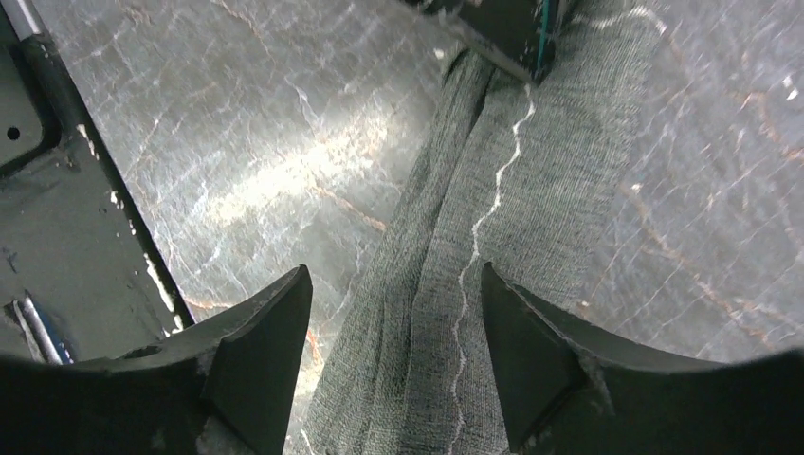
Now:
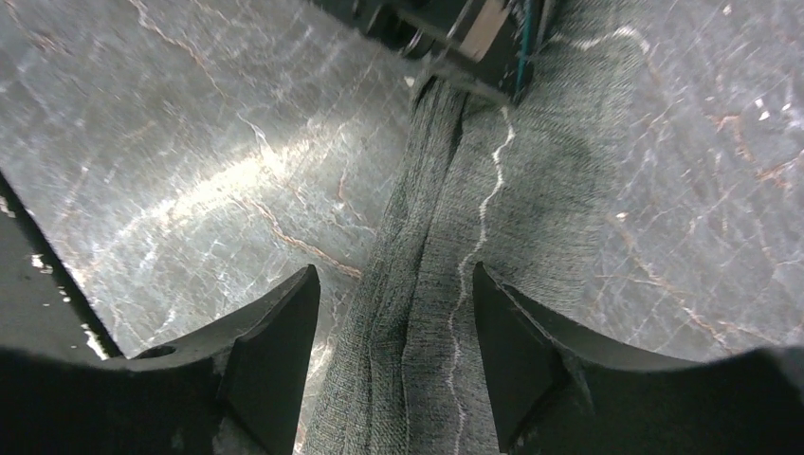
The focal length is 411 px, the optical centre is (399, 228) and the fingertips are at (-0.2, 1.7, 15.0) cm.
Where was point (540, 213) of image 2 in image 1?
[551, 180]
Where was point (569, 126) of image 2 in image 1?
[583, 101]
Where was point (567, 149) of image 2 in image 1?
[581, 122]
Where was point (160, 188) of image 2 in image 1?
[216, 139]
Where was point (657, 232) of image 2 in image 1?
[673, 206]
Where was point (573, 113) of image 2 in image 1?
[588, 88]
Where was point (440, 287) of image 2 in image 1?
[453, 243]
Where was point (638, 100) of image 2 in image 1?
[657, 76]
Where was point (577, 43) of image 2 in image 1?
[595, 23]
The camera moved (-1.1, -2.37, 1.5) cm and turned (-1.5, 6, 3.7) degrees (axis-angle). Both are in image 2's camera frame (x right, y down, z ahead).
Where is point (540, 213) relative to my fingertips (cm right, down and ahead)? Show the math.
Same point in image 1: (551, 180)
Lens distortion: small
Corrected for the turn = (551, 180) rotated by (1.5, -6, -3.7) degrees = (501, 163)
Parallax in y = 163 - 213 = -50 px
Pixels from centre = 163 - 228 = -65 px
Depth = (focal length * move down - pixels from centre * move ahead) / parallax = (411 * (-2.37) - (-65) * 1.5) / (-50) = (-974.07 - (-97.5)) / (-50) = -876.57 / (-50) = 17.5 cm
Right of the camera = (x - centre x) * depth / focal length = (540 - 399) * 17.5 / 411 = 6.0 cm
Down from the camera = (y - centre y) * depth / focal length = (213 - 228) * 17.5 / 411 = -0.6 cm
From the fingertips = (right, down, depth) - fingertips = (6.0, -0.6, 17.5) - (-0.2, 1.7, 15.0) = (6.2, -2.3, 2.5) cm
If I closed now, would that point be between the fingertips? no
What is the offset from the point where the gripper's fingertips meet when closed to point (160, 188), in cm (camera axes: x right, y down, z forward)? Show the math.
Same point in image 1: (216, 139)
Lens distortion: small
Corrected for the turn = (216, 139) rotated by (1.5, -6, -3.7) degrees = (154, 137)
Parallax in y = 137 - 188 = -51 px
Pixels from centre = 137 - 228 = -91 px
Depth = (focal length * move down - pixels from centre * move ahead) / parallax = (411 * (-2.37) - (-91) * 1.5) / (-51) = (-974.07 - (-136.5)) / (-51) = -837.57 / (-51) = 16.4 cm
Right of the camera = (x - centre x) * depth / focal length = (160 - 399) * 16.4 / 411 = -9.5 cm
Down from the camera = (y - centre y) * depth / focal length = (188 - 228) * 16.4 / 411 = -1.6 cm
From the fingertips = (right, down, depth) - fingertips = (-9.5, -1.6, 16.4) - (-0.2, 1.7, 15.0) = (-9.3, -3.3, 1.4) cm
If I closed now, would that point be between the fingertips? no
